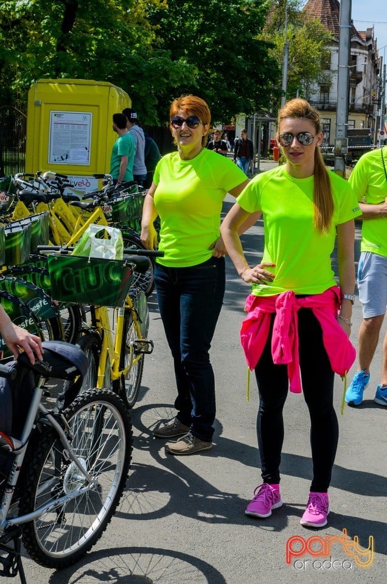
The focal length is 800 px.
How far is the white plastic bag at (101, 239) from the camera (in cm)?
396.7
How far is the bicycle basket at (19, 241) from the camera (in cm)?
488.3
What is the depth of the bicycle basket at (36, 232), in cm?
524.6
